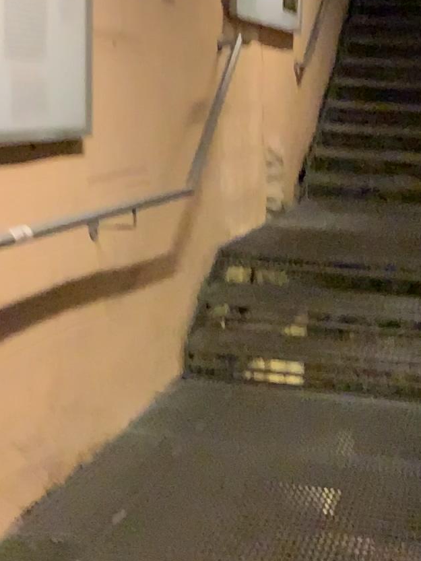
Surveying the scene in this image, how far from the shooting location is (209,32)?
16.2 feet

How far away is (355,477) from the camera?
3.64 meters

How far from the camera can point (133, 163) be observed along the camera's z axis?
4.12 metres

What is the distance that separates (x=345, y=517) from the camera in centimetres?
330

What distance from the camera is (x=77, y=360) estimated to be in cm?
369

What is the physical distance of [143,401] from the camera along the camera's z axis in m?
4.30

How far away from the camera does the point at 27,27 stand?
315cm

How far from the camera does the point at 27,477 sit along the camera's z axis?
3.31 metres
